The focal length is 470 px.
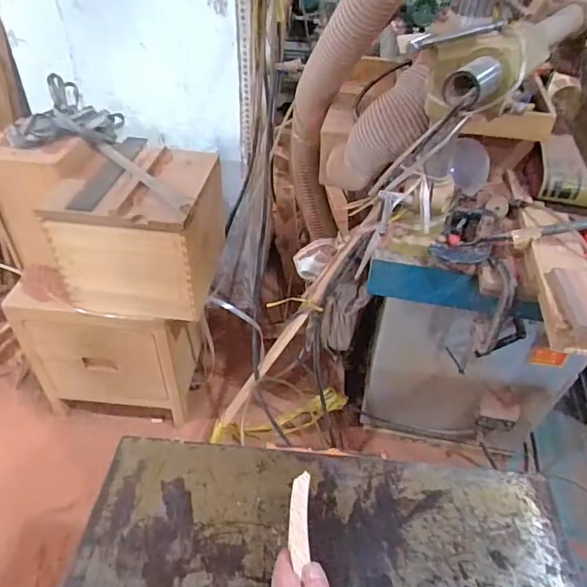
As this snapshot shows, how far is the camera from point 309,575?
0.504 meters

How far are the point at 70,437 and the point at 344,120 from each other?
4.259 feet

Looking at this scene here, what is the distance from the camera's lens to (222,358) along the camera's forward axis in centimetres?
180.8

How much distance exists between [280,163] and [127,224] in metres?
1.200

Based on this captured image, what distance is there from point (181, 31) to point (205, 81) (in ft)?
0.439

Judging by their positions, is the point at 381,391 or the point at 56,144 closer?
the point at 56,144

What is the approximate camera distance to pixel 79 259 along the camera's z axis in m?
1.173

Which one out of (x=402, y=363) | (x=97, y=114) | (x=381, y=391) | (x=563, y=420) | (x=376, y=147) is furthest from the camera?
(x=563, y=420)

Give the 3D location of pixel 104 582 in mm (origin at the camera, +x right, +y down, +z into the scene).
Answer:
(-234, 357, 587)

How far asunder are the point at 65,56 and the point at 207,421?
1.176 metres

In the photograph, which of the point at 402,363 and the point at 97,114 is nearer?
the point at 97,114

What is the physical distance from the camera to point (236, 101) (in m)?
1.329

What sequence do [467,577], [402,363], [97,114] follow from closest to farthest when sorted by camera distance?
[467,577] → [97,114] → [402,363]

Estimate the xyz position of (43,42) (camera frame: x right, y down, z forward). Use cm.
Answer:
(-66.9, -67.2, 127.2)

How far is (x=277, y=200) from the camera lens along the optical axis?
2.136 metres

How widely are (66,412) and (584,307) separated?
1.552 m

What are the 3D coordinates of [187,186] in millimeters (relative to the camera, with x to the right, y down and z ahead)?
(-254, -257, 1134)

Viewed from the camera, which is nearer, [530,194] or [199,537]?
[199,537]

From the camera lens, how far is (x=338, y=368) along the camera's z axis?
1.726 meters

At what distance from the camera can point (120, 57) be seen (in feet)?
4.235

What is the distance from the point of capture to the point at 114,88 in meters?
1.355

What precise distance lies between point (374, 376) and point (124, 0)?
1222mm

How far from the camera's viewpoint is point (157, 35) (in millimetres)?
1247
